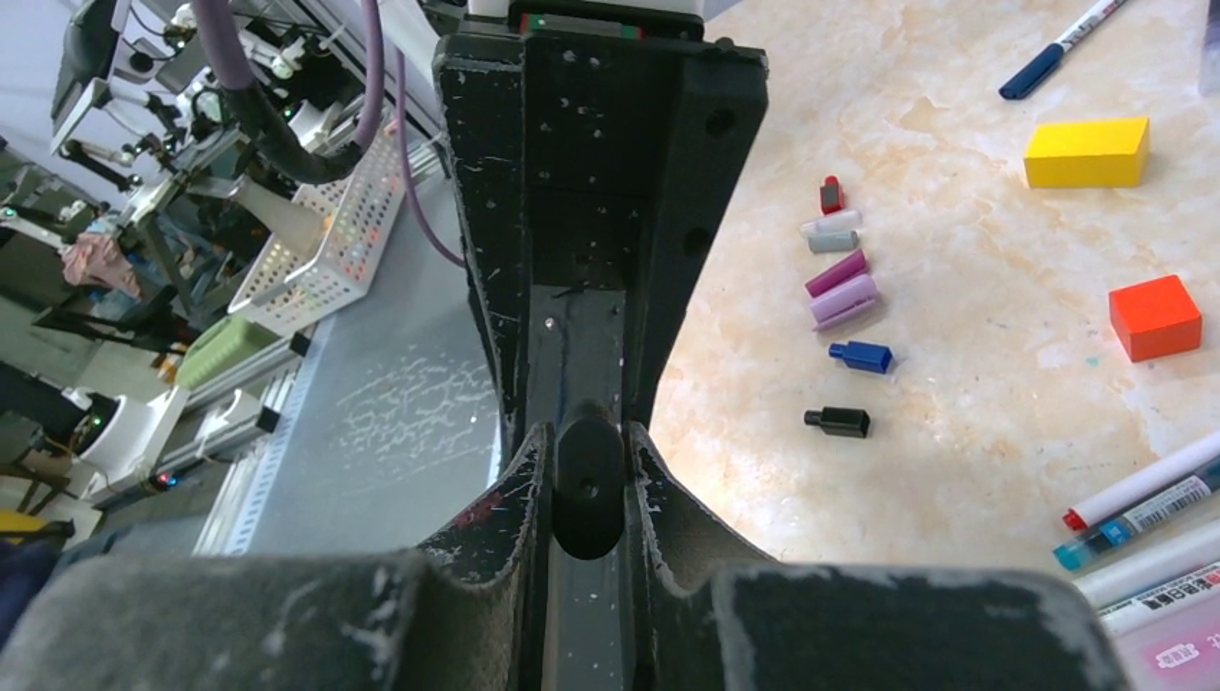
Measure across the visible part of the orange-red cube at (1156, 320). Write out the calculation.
Physical size ≈ 3.4 cm
Edge pixels: (1146, 280), (1166, 354)
Size in the image = √((1166 - 1146)² + (354 - 280)²) = 77 px
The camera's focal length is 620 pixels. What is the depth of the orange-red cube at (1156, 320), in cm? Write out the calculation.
Distance from the camera = focal length · physical size / size in the image = 620 · 3.4 / 77 = 27.4 cm
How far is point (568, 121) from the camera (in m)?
0.158
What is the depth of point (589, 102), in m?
0.155
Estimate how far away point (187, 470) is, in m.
0.837
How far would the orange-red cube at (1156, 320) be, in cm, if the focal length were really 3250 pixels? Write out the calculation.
Distance from the camera = focal length · physical size / size in the image = 3250 · 3.4 / 77 = 143.5 cm
